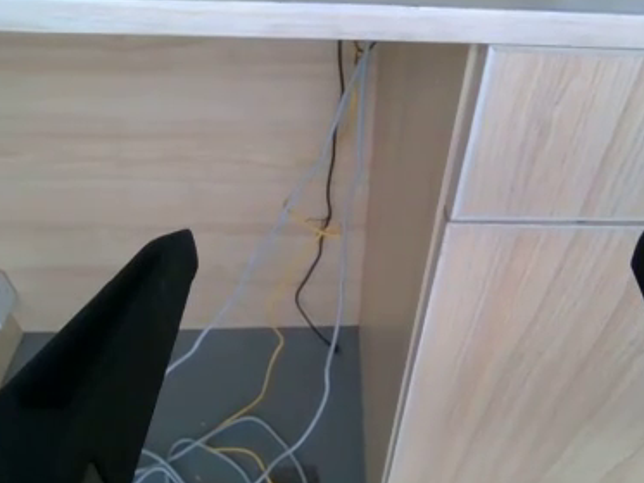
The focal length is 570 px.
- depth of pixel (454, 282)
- 486 mm
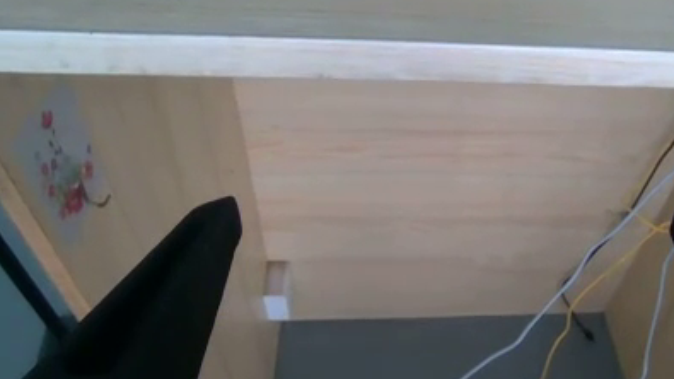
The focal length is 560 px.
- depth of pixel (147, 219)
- 558 mm
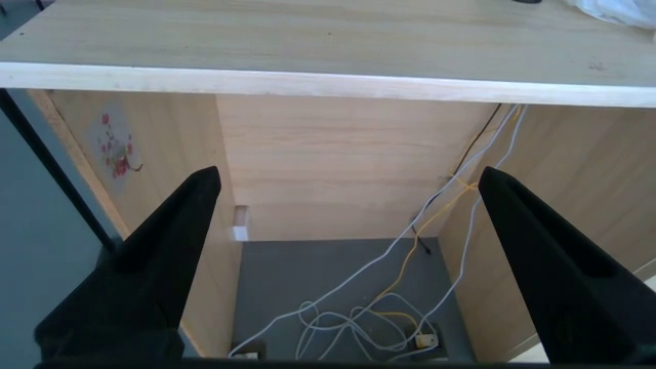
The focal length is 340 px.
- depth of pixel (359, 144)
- 1023 mm
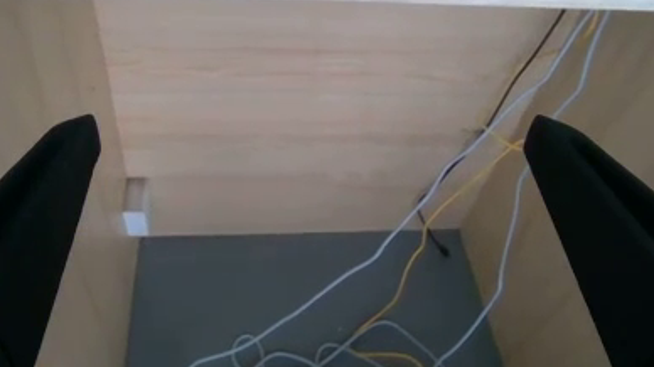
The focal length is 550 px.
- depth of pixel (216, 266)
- 1314 mm
